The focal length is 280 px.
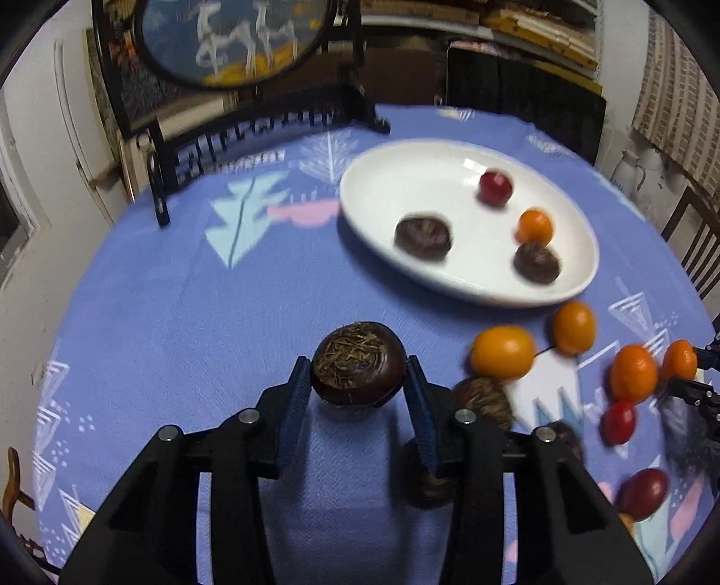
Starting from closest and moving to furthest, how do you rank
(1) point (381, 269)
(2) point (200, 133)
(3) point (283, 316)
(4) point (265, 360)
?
1. (4) point (265, 360)
2. (3) point (283, 316)
3. (1) point (381, 269)
4. (2) point (200, 133)

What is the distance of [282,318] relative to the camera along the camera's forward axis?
0.191 m

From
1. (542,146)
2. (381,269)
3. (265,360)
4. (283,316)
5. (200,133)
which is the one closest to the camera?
(265,360)

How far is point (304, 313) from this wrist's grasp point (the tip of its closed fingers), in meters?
0.075

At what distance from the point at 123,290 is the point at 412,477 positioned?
0.308 m

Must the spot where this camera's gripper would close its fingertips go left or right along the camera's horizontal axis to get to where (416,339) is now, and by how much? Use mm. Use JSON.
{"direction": "right", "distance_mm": 39}

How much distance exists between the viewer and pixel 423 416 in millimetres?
83

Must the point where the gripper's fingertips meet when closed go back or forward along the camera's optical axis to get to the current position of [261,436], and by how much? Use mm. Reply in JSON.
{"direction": "back", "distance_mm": 60}

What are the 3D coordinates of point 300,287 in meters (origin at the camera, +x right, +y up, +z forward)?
(-0.042, 0.007, 0.208)

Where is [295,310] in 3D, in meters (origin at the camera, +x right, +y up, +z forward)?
(-0.043, -0.011, 0.195)

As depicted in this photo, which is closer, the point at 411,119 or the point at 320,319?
the point at 320,319

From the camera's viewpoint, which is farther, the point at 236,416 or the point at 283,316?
the point at 283,316

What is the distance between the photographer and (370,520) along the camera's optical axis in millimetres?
109

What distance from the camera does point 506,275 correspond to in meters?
0.201

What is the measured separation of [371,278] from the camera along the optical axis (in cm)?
20.9

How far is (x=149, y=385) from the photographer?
0.155 meters

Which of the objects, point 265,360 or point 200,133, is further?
point 200,133

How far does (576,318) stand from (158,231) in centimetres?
43.0

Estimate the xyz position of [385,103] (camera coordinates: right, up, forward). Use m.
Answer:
(0.123, 0.806, 0.951)

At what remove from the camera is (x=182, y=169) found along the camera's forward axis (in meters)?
0.319

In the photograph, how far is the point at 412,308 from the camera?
19.1cm

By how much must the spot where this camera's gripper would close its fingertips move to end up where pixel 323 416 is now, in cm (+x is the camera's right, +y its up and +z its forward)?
(-1.9, -3.4, 1.7)

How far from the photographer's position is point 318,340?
179 mm

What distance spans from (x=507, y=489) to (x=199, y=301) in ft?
0.845

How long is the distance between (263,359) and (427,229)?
149mm

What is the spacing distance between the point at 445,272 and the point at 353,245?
0.262ft

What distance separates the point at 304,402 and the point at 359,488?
0.066 m
